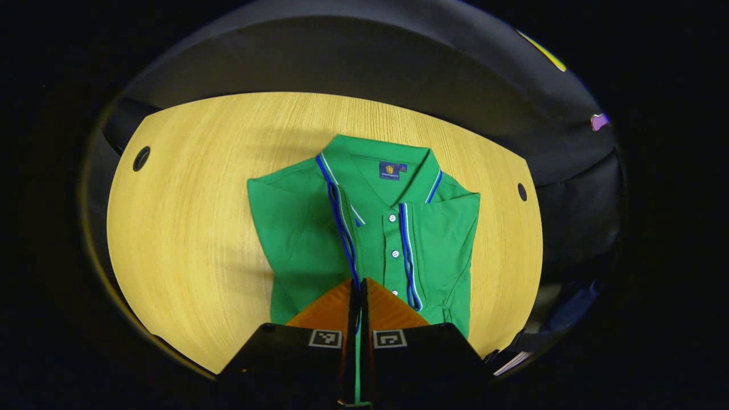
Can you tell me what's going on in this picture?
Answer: A wide-angle view from a gripper shows a green collared shirt laid on a light wooden table, with the gripper's two jaws reaching over it.
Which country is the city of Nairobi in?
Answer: Kenya
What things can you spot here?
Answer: A green shirt, a wooden table and a gripper with orange tips and black-and-white tags.
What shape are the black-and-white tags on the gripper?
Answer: Roughly square
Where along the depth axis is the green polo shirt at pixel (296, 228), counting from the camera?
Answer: 17.4 centimeters
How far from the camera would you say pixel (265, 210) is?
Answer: 16.9 centimeters
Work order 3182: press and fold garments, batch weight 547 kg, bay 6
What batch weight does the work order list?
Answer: 547 kg
